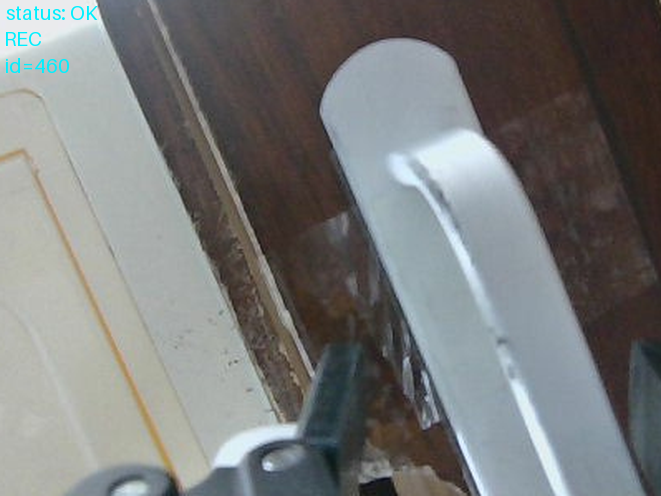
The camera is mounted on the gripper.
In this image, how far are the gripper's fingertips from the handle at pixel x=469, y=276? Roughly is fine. 0.04 metres
